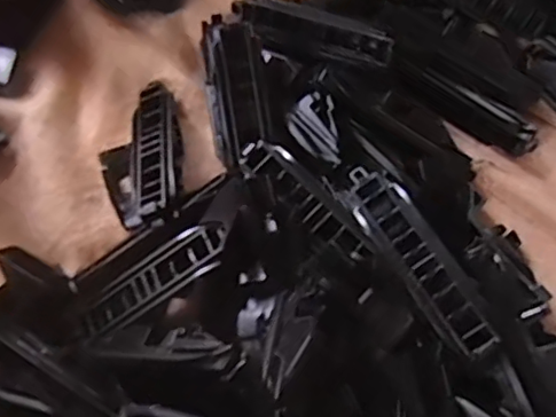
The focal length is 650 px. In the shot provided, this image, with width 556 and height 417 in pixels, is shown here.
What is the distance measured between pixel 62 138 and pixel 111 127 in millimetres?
24

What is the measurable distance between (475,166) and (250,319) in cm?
12.9

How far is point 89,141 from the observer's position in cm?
29.9

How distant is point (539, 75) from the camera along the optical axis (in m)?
0.31

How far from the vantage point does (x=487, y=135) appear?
30.7cm

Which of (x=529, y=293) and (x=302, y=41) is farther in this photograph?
(x=302, y=41)

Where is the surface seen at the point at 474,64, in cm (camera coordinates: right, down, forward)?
(9.2, -6.7, 30.9)

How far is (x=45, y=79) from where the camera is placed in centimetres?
30.4

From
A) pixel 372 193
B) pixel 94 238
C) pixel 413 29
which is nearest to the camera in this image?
pixel 372 193

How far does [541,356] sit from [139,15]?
235 millimetres

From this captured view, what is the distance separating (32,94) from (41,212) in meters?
0.06

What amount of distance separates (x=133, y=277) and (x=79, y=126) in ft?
0.28

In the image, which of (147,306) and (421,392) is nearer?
(421,392)

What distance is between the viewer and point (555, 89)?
30.8cm

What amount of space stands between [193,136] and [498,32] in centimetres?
15.1

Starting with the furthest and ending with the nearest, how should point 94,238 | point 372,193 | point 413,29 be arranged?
point 413,29
point 94,238
point 372,193

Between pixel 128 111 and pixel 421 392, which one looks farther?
pixel 128 111

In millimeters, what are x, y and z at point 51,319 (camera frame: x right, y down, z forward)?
(-91, 44, 258)

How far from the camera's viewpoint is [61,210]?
280 mm

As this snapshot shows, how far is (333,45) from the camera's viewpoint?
293mm

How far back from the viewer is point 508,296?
0.818ft

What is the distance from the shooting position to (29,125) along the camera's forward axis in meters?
0.28

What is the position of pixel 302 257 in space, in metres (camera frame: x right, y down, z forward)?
(0.009, 0.019, 0.249)
